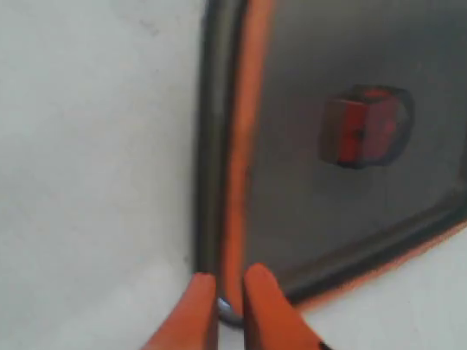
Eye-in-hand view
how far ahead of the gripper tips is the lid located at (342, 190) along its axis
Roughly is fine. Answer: Around 4 inches to go.
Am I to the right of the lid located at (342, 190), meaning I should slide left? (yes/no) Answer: no
